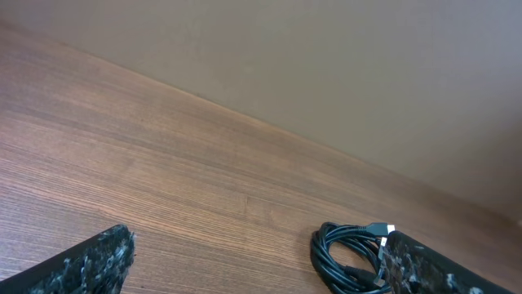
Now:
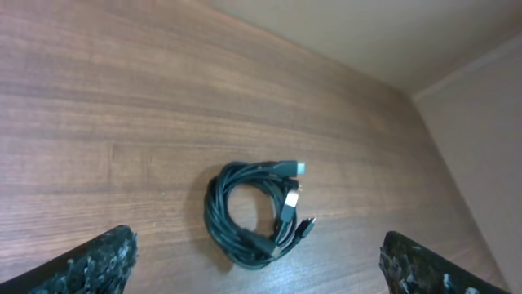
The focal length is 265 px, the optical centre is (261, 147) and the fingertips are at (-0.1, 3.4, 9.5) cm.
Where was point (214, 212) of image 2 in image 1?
[322, 251]
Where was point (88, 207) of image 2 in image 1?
[233, 225]
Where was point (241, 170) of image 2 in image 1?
[338, 228]
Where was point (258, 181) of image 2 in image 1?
[353, 243]
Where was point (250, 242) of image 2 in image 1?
[354, 275]
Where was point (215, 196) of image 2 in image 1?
[319, 239]
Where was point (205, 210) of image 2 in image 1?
[311, 251]
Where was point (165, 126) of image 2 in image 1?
[278, 194]
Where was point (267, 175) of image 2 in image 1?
[362, 236]
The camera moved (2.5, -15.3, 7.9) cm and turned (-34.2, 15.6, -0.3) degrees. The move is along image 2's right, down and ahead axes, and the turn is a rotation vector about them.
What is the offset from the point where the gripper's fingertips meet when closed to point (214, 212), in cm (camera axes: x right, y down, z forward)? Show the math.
In image 1: (322, 251)
Lens distortion: small
Corrected for the turn = (322, 251) rotated by (34.2, -15.6, 0.3) degrees = (246, 86)
Parallax in y = 86 - 212 = -126 px
Pixels from centre = 86 - 147 = -61 px
Depth = (focal length · move down - pixels from centre · move ahead) / parallax = (265 · (-15.3) - (-61) · 7.9) / (-126) = (-4054.5 - (-481.9)) / (-126) = -3572.6 / (-126) = 28.4 cm
Right of the camera = (x - centre x) · depth / focal length = (214 - 261) · 28.4 / 265 = -5.0 cm
Down from the camera = (y - centre y) · depth / focal length = (212 - 147) · 28.4 / 265 = 7.0 cm
From the fingertips = (right, down, depth) - fingertips = (-5.0, 7.0, 28.4) - (-0.1, 3.4, 9.5) = (-4.9, 3.6, 18.9) cm
Would closing now pinch that exact spot? no
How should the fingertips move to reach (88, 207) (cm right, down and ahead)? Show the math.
In image 1: (233, 225)
Lens distortion: small
Corrected for the turn = (233, 225) rotated by (34.2, -15.6, 0.3) degrees = (153, 60)
Parallax in y = 60 - 207 = -147 px
Pixels from centre = 60 - 147 = -87 px
Depth = (focal length · move down - pixels from centre · move ahead) / parallax = (265 · (-15.3) - (-87) · 7.9) / (-147) = (-4054.5 - (-687.3)) / (-147) = -3367.2 / (-147) = 22.9 cm
Right of the camera ≈ -15.1 cm
Down from the camera ≈ 5.2 cm
From the fingertips = (right, down, depth) - fingertips = (-15.1, 5.2, 22.9) - (-0.1, 3.4, 9.5) = (-15.0, 1.8, 13.4) cm
Would closing now pinch that exact spot? no
